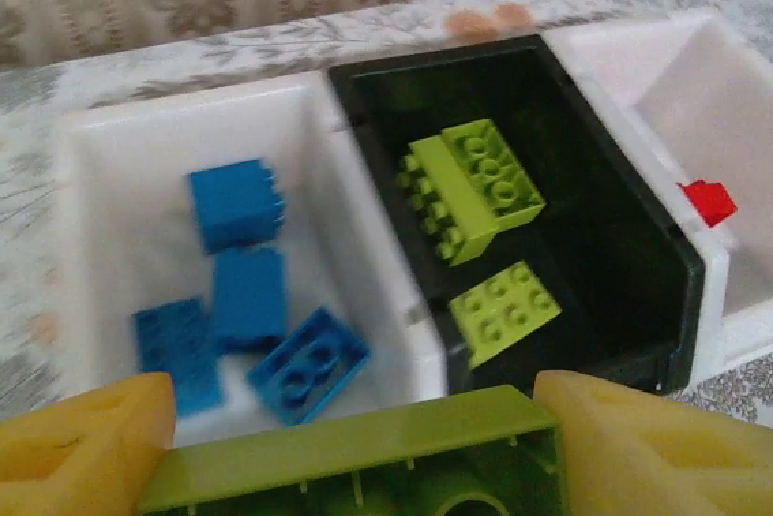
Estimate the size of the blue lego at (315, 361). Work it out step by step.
True size ≈ 4.8 cm
Edges: (269, 405), (351, 329)
Size in the image = √((351 - 269)² + (405 - 329)²) = 112 px
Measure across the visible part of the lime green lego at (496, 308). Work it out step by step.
True size ≈ 3.2 cm
Edges: (481, 283), (517, 341)
Size in the image = √((517 - 481)² + (341 - 283)²) = 68 px
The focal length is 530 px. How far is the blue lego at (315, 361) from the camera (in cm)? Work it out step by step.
Depth = focal length · true size / size in the image = 530 · 4.8 / 112 = 22.7 cm
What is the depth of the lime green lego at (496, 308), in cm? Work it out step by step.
Depth = focal length · true size / size in the image = 530 · 3.2 / 68 = 24.9 cm
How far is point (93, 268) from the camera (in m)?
0.195
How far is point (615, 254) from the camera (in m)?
0.249
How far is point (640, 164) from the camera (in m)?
0.241
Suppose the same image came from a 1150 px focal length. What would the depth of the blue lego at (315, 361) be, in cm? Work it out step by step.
Depth = focal length · true size / size in the image = 1150 · 4.8 / 112 = 49.3 cm
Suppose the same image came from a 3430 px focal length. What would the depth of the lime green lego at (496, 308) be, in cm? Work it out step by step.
Depth = focal length · true size / size in the image = 3430 · 3.2 / 68 = 161.4 cm
